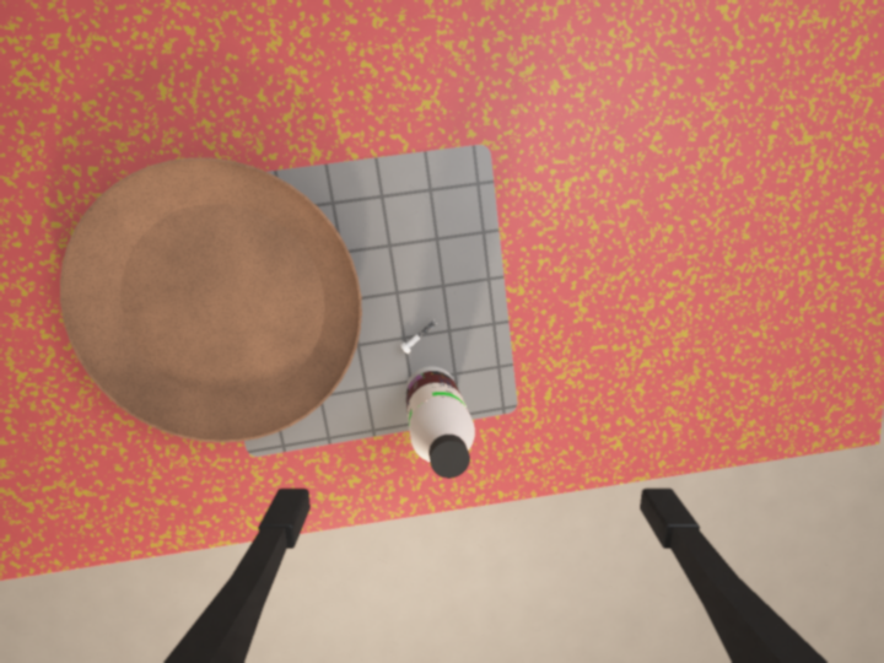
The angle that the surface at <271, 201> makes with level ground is 32°.
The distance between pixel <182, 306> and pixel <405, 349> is 21.2 cm.
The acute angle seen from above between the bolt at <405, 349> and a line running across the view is 41°.
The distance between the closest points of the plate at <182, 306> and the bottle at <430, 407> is 6.2 cm.
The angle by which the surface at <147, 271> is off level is 0°.
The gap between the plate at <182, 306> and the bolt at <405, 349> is 4.8 cm.
